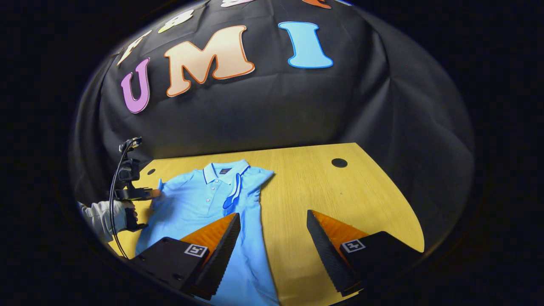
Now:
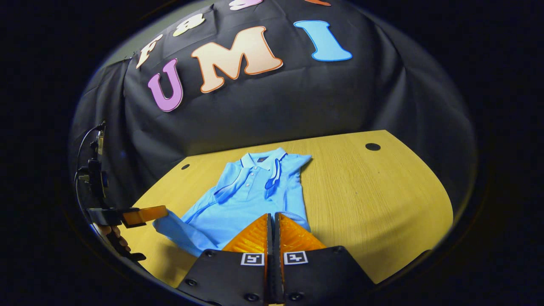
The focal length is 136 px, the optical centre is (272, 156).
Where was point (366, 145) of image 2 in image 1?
[332, 161]
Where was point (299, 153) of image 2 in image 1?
[263, 166]
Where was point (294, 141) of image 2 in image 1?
[260, 152]
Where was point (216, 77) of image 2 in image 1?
[183, 80]
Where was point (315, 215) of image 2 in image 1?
[272, 237]
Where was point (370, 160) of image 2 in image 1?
[334, 178]
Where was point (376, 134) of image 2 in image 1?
[345, 148]
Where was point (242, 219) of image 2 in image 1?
hidden
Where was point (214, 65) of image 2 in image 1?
[183, 67]
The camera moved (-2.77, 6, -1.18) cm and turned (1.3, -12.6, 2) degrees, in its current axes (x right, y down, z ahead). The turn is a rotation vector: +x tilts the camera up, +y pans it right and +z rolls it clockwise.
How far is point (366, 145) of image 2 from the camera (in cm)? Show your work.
Match in image 1: (332, 161)
Lens distortion: too large to triangulate
Depth by eye ≈ 38.2 cm
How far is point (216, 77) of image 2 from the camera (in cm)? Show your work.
Match in image 1: (183, 80)
Lens distortion: too large to triangulate
Depth by eye ≈ 43.4 cm
